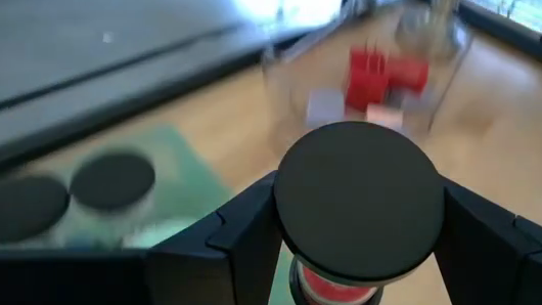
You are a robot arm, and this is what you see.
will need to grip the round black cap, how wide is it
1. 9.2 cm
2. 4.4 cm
2.
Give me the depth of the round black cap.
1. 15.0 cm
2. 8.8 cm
2.
